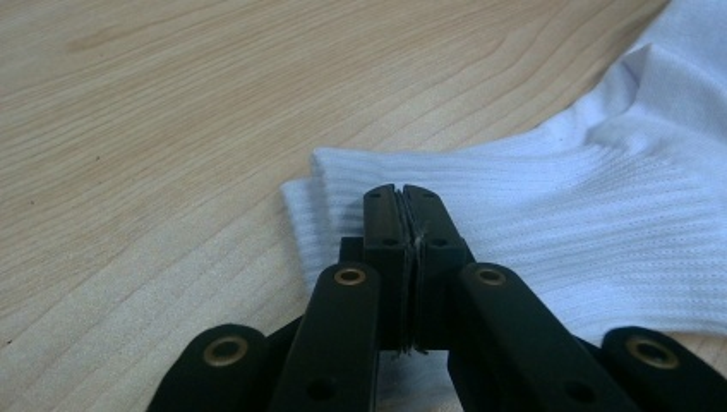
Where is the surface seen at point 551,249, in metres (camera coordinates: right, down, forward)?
(0.051, 0.012, 0.102)

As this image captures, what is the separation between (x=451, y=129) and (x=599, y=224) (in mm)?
59

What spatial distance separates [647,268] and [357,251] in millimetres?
79

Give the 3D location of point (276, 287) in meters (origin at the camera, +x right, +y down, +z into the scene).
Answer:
(-0.026, 0.025, 0.113)

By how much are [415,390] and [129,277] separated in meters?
0.093

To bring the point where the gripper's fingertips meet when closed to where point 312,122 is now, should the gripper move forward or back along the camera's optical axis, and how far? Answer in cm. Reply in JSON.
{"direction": "forward", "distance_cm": 2.4}

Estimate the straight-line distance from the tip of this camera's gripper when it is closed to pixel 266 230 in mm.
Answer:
42

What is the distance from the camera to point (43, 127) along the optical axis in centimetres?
14.1

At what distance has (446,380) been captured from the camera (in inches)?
3.52

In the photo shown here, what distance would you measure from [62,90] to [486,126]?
0.546 feet

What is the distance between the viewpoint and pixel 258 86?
0.144m

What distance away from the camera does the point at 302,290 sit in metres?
0.110

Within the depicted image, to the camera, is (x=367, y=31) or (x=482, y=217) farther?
(x=367, y=31)

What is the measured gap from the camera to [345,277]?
75 millimetres

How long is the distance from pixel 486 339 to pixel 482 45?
135 millimetres

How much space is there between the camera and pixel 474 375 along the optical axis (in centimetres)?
6.6

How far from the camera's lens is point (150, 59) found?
0.150m

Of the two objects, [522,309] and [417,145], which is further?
[417,145]

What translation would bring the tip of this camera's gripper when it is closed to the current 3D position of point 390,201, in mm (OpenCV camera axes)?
(-3, -9, -19)

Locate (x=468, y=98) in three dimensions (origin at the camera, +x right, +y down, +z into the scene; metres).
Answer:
(0.041, -0.042, 0.144)

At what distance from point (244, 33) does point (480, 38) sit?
10.0 centimetres

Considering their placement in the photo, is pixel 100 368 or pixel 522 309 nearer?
pixel 522 309

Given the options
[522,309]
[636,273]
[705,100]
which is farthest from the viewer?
[705,100]

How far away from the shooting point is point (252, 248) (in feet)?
0.386

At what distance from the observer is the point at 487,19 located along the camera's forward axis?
0.163 m

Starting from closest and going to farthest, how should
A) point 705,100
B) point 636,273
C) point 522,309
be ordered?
point 522,309 < point 636,273 < point 705,100

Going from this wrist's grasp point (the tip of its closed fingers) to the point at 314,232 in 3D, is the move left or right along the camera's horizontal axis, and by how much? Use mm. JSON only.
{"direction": "left", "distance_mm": 23}
